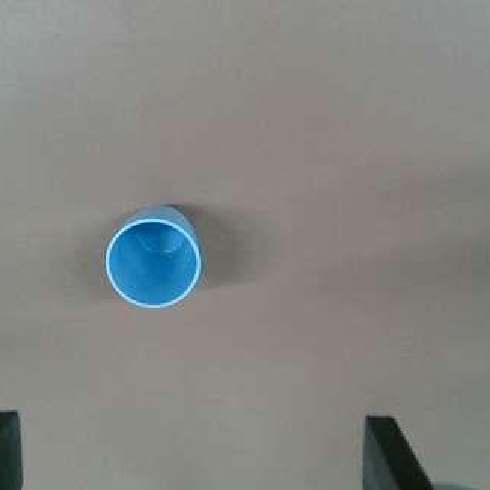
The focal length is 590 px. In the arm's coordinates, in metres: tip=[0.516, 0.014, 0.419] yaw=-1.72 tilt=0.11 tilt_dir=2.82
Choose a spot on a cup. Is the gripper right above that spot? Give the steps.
Cup: at (153, 260)
Where the gripper would land: (228, 180)
Error right in the picture ≈ -0.076 m
Error up in the picture ≈ -0.075 m
Picture right, in the arm's axes = (cos(yaw), sin(yaw)) = (cos(-1.72), sin(-1.72)) = (-0.149, -0.989)
Picture up, in the arm's axes = (-sin(yaw), cos(yaw)) = (0.989, -0.149)
Move = error right · picture right + error up · picture up = -0.076 · (-0.149, -0.989) + (-0.075) · (0.989, -0.149) = (-0.063, 0.086) m
New position = tip + move = (0.516, 0.014) + (-0.063, 0.086) = (0.453, 0.100) m
Distance to move = √((-0.063)² + 0.086²) = 0.107 m
Lined up (within 0.02 m)? 0.107 ≥ 0.02, so no
